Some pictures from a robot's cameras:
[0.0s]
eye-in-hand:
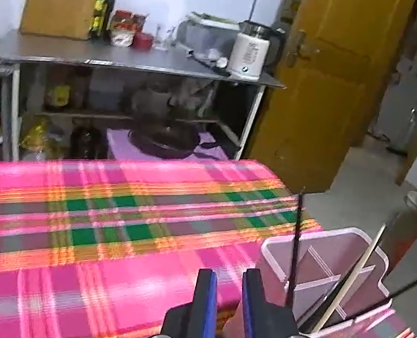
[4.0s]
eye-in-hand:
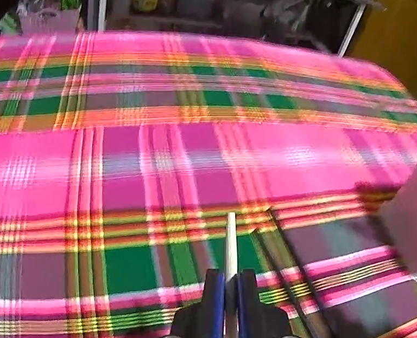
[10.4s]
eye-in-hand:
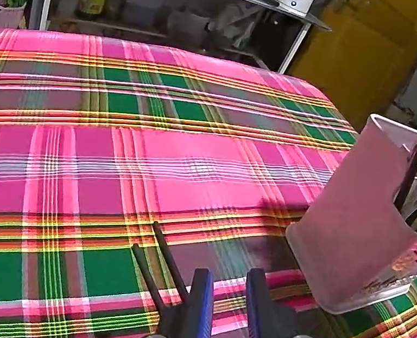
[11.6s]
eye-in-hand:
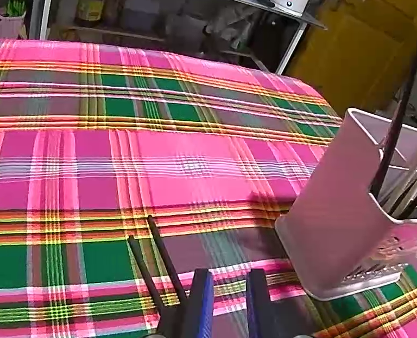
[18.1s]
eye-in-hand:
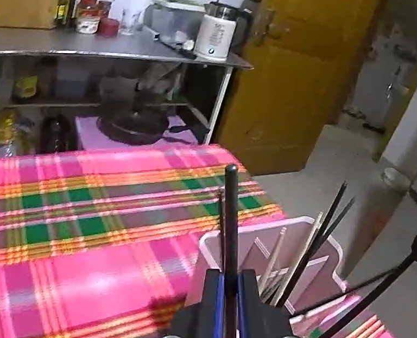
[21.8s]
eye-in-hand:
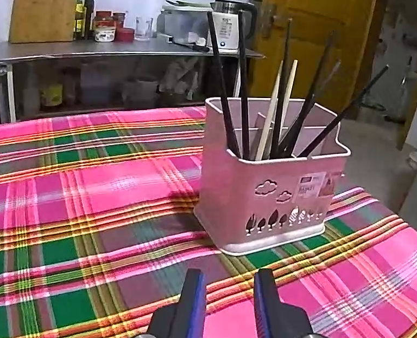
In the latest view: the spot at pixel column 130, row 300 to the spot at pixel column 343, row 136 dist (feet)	9.4
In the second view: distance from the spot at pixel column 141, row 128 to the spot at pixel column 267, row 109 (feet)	0.5
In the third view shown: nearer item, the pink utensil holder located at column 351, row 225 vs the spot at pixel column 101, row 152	pink utensil holder located at column 351, row 225
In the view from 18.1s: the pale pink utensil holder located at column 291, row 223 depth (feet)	1.2
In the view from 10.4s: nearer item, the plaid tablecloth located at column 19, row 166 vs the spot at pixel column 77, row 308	spot at pixel column 77, row 308
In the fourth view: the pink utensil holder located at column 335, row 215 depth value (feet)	0.8
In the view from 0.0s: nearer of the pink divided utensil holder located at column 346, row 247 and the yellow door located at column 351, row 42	pink divided utensil holder
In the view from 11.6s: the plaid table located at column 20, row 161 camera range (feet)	0.9
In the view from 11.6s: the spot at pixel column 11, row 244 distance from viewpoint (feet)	0.7
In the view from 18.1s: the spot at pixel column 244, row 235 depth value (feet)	1.1
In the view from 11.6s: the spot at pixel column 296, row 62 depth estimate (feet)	5.0
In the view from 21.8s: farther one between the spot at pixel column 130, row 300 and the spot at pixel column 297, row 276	spot at pixel column 297, row 276
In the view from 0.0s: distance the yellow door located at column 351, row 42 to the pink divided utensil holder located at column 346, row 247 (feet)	5.2
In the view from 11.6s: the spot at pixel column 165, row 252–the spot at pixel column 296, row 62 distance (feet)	4.9
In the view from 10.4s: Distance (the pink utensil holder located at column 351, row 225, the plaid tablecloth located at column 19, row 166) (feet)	0.9
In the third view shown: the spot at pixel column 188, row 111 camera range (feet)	1.3
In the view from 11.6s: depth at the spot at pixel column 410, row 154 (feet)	1.0
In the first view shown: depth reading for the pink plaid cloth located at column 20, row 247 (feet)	1.2
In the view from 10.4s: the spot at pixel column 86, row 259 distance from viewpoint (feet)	0.7
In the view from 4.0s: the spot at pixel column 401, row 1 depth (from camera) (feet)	4.1
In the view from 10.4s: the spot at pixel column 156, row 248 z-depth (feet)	0.8
